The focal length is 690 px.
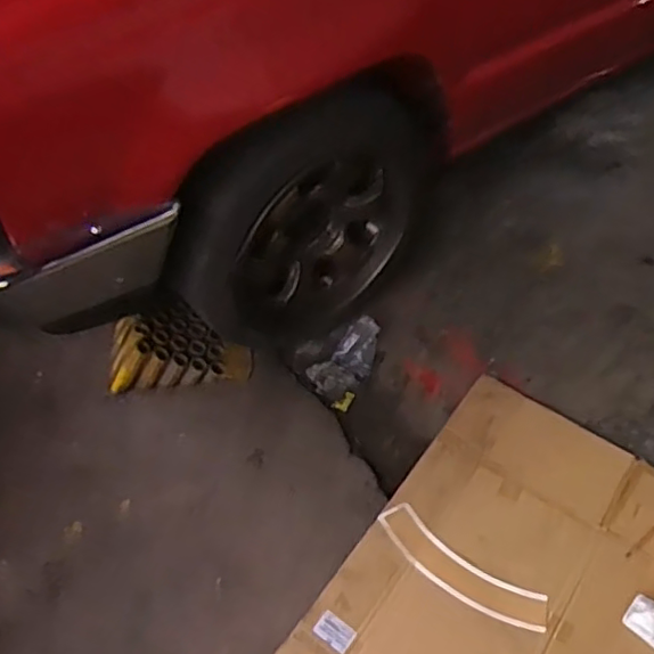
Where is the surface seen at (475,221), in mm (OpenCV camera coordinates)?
(402, -280, 1860)

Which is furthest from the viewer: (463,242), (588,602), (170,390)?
(463,242)

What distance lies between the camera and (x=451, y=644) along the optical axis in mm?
1313

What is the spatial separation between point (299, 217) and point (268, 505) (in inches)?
24.94

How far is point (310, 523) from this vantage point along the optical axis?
1.478 meters

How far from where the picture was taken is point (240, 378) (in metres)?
1.691

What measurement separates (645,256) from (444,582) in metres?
1.082

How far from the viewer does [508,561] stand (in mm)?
1449

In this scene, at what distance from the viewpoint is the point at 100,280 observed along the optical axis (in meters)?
1.332

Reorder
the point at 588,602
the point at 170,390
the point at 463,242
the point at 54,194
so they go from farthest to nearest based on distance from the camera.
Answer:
the point at 463,242
the point at 170,390
the point at 588,602
the point at 54,194

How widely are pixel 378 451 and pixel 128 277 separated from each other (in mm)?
684

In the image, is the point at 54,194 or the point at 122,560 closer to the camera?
the point at 54,194

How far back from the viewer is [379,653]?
4.278 feet

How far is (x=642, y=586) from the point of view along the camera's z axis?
4.505 feet

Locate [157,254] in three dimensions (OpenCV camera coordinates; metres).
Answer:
(-0.311, -0.130, 1.343)

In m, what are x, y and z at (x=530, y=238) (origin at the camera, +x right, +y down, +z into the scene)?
(0.563, -0.241, 1.891)

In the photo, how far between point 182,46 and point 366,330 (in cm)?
75.1

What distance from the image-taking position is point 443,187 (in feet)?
5.915

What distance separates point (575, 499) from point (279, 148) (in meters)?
1.004

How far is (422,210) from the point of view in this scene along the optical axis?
5.891ft

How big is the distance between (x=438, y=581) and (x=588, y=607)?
326 millimetres

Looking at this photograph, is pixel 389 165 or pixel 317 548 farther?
pixel 389 165

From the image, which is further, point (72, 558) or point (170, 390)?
point (170, 390)
